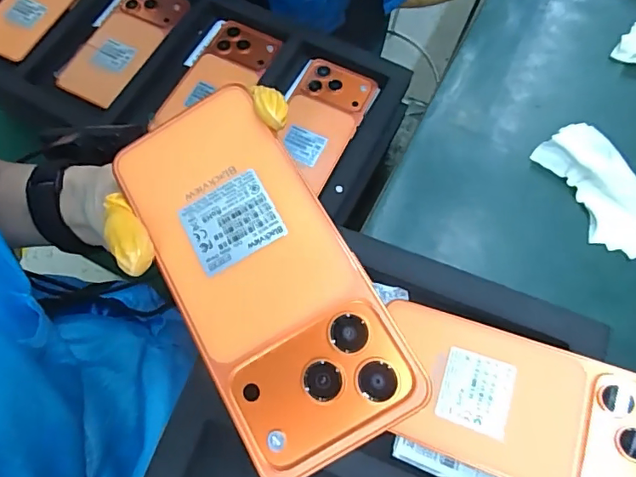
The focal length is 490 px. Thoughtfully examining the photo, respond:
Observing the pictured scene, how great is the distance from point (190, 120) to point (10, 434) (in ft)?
0.590

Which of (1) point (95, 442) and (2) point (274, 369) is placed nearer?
(2) point (274, 369)

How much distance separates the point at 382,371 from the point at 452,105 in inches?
10.31

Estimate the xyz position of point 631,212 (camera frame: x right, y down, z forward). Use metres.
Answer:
(0.212, -0.019, 0.355)

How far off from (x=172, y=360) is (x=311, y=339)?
0.336m

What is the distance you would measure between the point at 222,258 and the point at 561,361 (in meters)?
0.203

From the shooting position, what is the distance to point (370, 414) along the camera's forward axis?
19.6 cm

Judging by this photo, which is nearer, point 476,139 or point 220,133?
point 220,133

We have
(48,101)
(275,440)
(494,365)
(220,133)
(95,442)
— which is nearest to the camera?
(275,440)

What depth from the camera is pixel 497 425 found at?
0.286 meters

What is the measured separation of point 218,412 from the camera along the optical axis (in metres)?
0.288

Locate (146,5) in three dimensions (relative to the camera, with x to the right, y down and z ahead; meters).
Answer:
(-0.194, -0.263, 0.527)

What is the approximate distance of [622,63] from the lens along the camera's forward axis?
0.410 metres

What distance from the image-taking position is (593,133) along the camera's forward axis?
36.8 cm

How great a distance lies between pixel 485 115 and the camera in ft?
1.301

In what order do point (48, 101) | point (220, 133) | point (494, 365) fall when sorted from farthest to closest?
point (48, 101) > point (494, 365) > point (220, 133)

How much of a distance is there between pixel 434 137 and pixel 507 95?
75 millimetres

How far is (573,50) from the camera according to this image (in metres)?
0.418

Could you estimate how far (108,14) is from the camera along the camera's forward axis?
52.5cm

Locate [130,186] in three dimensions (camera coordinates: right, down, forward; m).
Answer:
(-0.090, -0.025, 0.227)

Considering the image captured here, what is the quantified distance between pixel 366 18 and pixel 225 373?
23.27 inches

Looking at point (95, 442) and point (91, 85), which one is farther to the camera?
point (91, 85)

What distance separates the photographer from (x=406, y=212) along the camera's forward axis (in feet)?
1.221
